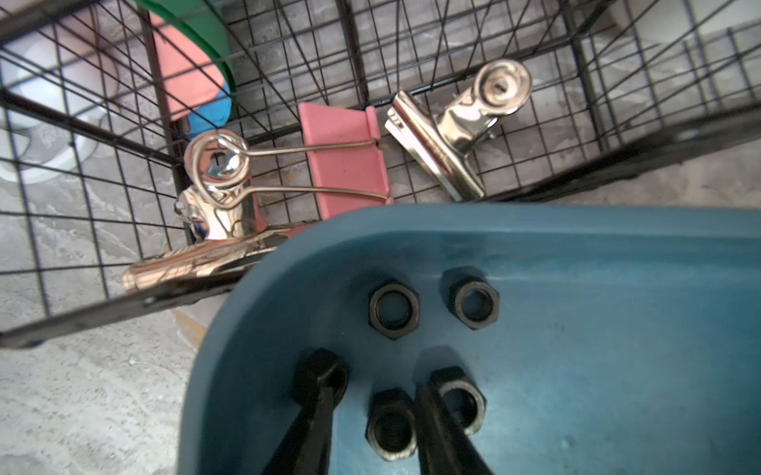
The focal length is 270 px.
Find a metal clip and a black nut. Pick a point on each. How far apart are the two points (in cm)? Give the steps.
Metal clip: at (440, 141), depth ~ 10.6 cm
Black nut: at (474, 302), depth ~ 10.4 cm
Difference across the image ~ 6.1 cm
Depth difference = 10.6 - 10.4 = 0.2 cm
Total distance = sqrt(difference across the image**2 + depth difference**2) = sqrt(6.1**2 + 0.2**2) = 6.1 cm
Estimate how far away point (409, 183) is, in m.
0.12
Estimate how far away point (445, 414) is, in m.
0.07
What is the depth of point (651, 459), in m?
0.11
